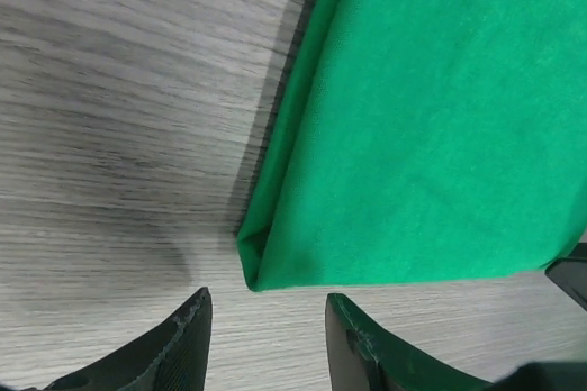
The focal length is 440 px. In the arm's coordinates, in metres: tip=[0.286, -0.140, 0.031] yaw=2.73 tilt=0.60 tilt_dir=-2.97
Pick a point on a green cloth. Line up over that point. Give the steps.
Green cloth: pixel (458, 123)
Where the gripper would land: (264, 290)
Gap right in the image ≈ 0.086 m
Gap up in the image ≈ 0.045 m
Image right, in the arm's axes = (cos(yaw), sin(yaw)) = (cos(2.73), sin(2.73)) = (-0.916, 0.400)
Image up, in the arm's axes = (-sin(yaw), cos(yaw)) = (-0.400, -0.916)
Move = gap right × image right + gap up × image up = 0.086 × (-0.916, 0.400) + 0.045 × (-0.400, -0.916) = (-0.097, -0.007) m
Target = tip + move = (0.286, -0.140) + (-0.097, -0.007) = (0.189, -0.147) m
Distance to move = √((-0.097)² + (-0.007)²) = 0.097 m
Already lined up (within 0.02 m)? 0.097 ≥ 0.02, so no
